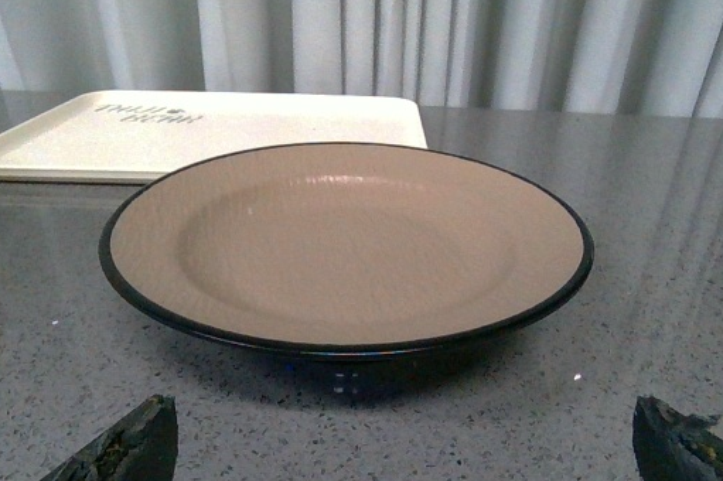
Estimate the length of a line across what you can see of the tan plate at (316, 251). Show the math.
True size ~ 20.9 cm
Edge pixels: (101, 251), (592, 251)
Size in the image = 592 - 101 = 491 px
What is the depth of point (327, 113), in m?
0.63
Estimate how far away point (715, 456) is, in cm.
8.1
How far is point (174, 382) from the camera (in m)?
0.24
